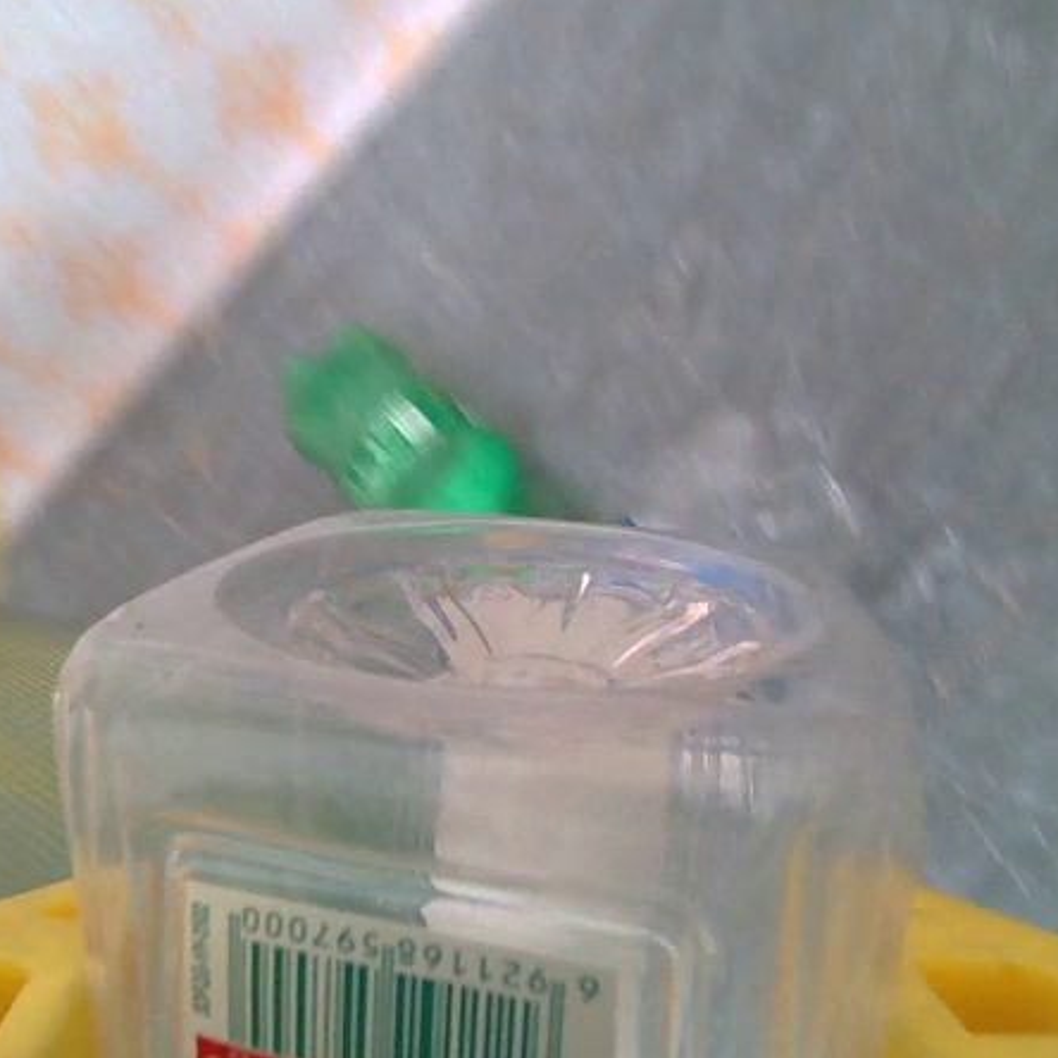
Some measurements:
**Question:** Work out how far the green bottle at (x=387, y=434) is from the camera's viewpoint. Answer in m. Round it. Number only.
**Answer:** 0.35

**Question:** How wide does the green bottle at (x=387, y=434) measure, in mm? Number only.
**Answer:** 55

